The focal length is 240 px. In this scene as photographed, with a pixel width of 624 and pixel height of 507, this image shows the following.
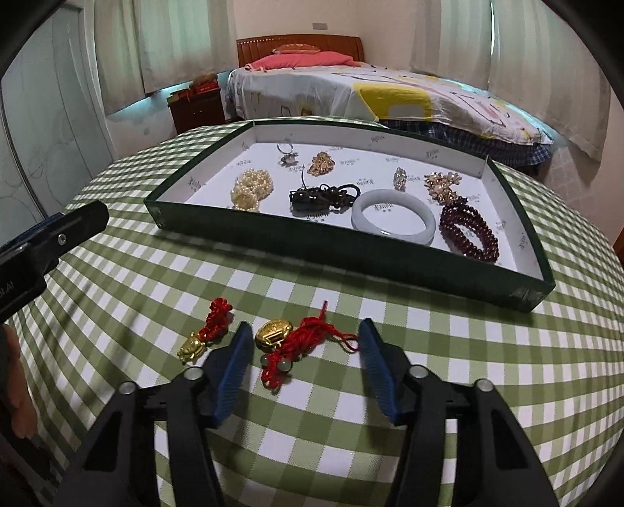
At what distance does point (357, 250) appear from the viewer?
0.138m

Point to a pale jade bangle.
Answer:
[394,217]

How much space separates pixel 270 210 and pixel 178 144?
346 mm

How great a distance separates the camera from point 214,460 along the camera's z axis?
8.3 cm

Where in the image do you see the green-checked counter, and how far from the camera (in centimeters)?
(487, 351), 10.8 centimeters

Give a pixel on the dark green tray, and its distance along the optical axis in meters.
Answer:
(339,243), 0.138 meters

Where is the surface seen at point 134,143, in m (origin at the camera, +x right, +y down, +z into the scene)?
(-1.739, -1.274, 1.736)

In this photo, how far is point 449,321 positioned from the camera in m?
0.125

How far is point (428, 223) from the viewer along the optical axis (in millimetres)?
175

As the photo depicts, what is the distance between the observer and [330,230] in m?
0.132

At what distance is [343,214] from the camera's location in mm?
192

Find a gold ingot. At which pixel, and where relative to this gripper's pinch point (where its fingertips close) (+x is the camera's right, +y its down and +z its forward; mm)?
(273,333), offset (-18, -1, -5)

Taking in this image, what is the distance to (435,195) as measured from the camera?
0.662 feet

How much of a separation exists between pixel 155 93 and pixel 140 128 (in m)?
0.391

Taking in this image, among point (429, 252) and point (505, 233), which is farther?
point (505, 233)

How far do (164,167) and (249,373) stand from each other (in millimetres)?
350

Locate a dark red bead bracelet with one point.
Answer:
[468,231]

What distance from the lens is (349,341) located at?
12.4cm

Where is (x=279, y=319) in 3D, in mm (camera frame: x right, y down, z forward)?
(-14, 30, 135)

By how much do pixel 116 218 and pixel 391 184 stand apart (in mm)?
327

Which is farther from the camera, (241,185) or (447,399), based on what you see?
(241,185)

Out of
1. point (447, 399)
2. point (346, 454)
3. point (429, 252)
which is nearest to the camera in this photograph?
point (447, 399)
